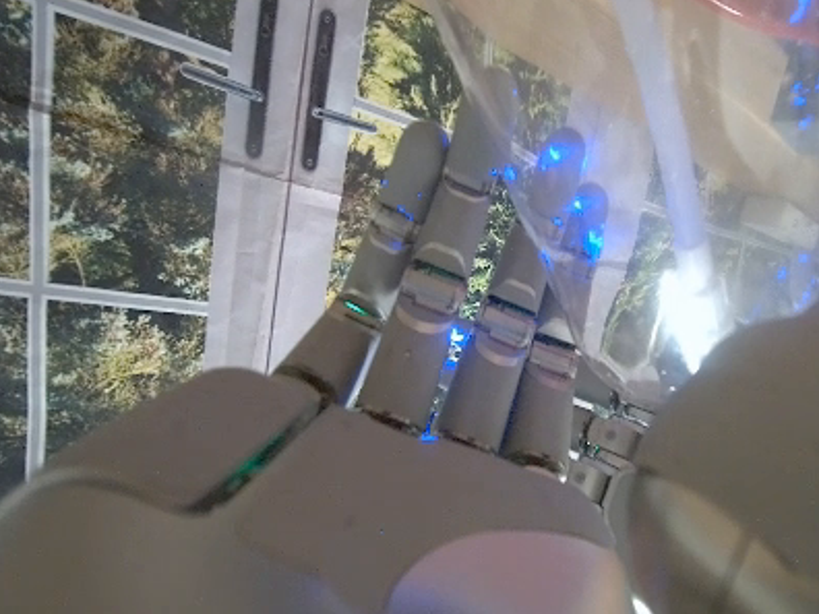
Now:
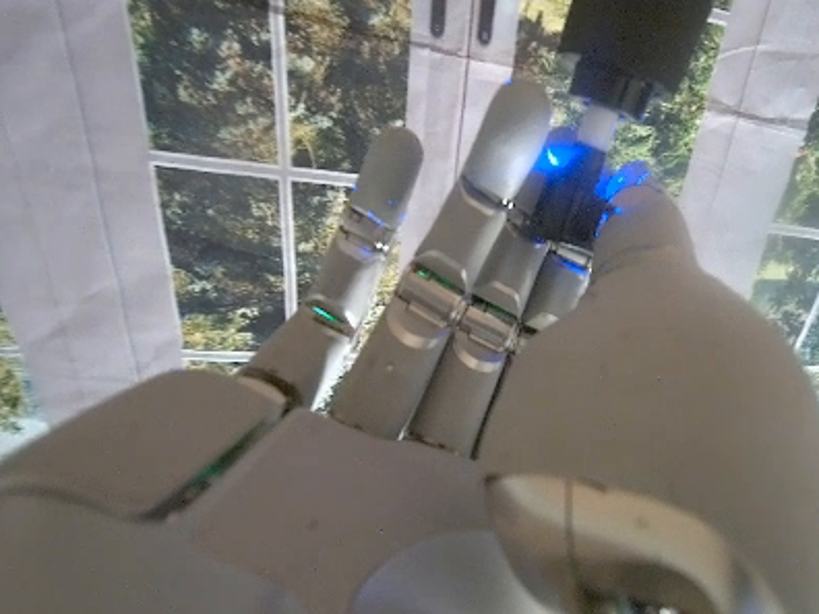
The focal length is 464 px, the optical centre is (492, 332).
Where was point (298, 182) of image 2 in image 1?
[58, 302]
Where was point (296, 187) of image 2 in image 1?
[55, 307]
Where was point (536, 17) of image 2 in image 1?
[367, 151]
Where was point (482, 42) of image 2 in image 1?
[307, 168]
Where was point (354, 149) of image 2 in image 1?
[143, 266]
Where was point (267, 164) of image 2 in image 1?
[12, 279]
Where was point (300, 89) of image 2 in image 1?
[69, 196]
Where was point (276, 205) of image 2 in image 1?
[21, 328]
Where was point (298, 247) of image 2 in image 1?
[53, 379]
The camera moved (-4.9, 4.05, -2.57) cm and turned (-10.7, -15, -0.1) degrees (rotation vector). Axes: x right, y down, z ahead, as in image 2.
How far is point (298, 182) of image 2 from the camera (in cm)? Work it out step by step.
In image 1: (58, 302)
Lens distortion: small, but non-square pixels can throw off triangulation
Depth by eye ~ 47.8 cm
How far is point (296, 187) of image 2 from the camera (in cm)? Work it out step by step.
In image 1: (55, 307)
Lens distortion: small, but non-square pixels can throw off triangulation
Depth by eye ~ 47.9 cm
